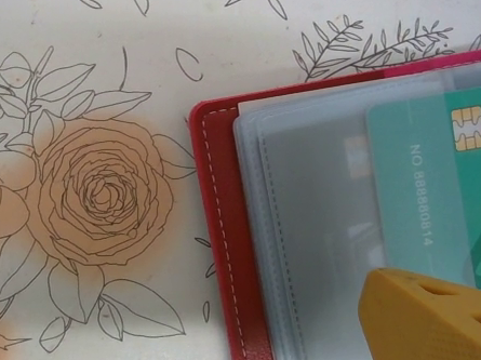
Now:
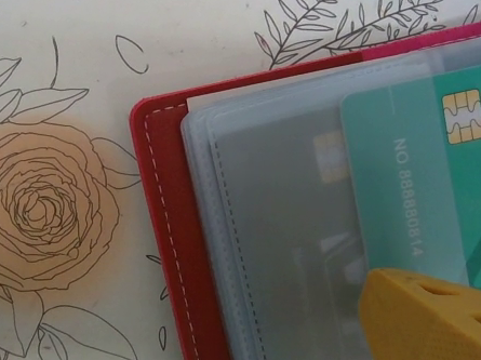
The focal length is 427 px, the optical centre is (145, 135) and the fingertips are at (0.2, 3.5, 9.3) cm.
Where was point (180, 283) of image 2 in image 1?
[227, 260]
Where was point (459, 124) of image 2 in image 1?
[465, 135]
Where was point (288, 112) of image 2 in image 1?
[323, 118]
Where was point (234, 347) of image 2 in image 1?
[271, 318]
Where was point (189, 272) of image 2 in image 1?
[235, 251]
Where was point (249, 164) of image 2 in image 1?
[290, 160]
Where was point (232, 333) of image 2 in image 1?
[271, 305]
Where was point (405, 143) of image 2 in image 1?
[420, 148]
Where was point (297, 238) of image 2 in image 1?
[329, 224]
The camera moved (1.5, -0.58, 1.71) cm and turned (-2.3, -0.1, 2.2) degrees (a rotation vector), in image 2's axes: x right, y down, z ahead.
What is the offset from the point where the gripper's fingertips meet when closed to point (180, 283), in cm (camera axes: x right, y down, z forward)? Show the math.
Match in image 1: (227, 260)
Lens distortion: small
Without the rotation = (227, 260) rotated by (2.3, 0.1, -2.2) degrees = (231, 238)
Shift in x = 231 - 180 = 51 px
Pixels from centre = 231 - 145 = 86 px
Depth = (focal length * move right - pixels from centre * move ahead) / shift = (427 * 1.5 - 86 * 1.71) / 51 = (640.5 - 147.06) / 51 = 493.44 / 51 = 9.7 cm
Right of the camera = (x - centre x) * depth / focal length = (180 - 145) * 9.7 / 427 = 0.8 cm
Down from the camera = (y - centre y) * depth / focal length = (283 - 135) * 9.7 / 427 = 3.4 cm
Offset = (right, down, depth) - fingertips = (0.8, 3.4, 9.7) - (0.2, 3.5, 9.3) = (0.6, -0.1, 0.4) cm
If I closed now, would that point be between the fingertips? yes
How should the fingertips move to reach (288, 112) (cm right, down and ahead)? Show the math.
Match in image 1: (323, 118)
Lens distortion: small
Without the rotation = (323, 118) rotated by (2.3, 0.1, -2.2) degrees = (323, 94)
Shift in x = 323 - 288 = 35 px
Pixels from centre = 323 - 145 = 178 px
Depth = (focal length * move right - pixels from centre * move ahead) / shift = (427 * 1.5 - 178 * 1.71) / 35 = (640.5 - 304.38) / 35 = 336.12 / 35 = 9.6 cm
Right of the camera = (x - centre x) * depth / focal length = (288 - 145) * 9.6 / 427 = 3.2 cm
Down from the camera = (y - centre y) * depth / focal length = (112 - 135) * 9.6 / 427 = -0.5 cm
Offset = (right, down, depth) - fingertips = (3.2, -0.5, 9.6) - (0.2, 3.5, 9.3) = (3.0, -4.0, 0.3) cm
If I closed now, would that point be between the fingertips? no
